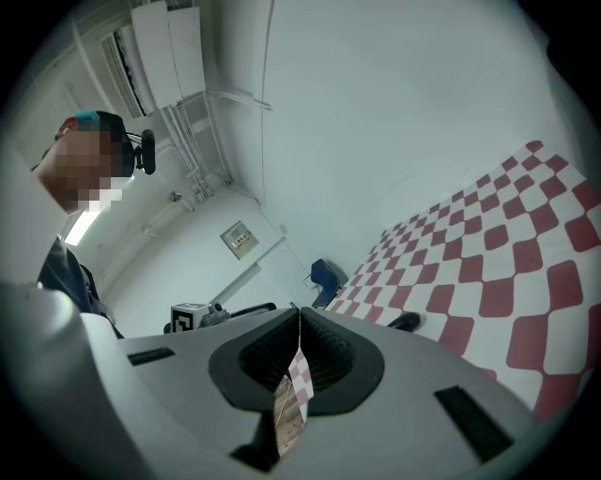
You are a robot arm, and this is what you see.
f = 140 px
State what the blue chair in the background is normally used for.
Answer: Sitting on.
From where this photo was taken, how far away is the spot seen at x=406, y=321 in feet? Answer in JSON.
Answer: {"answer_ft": 0.8}
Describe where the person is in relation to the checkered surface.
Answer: The person is across from the checkered surface, on the opposite side of the gripper.
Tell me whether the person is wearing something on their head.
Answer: Yes, they are.
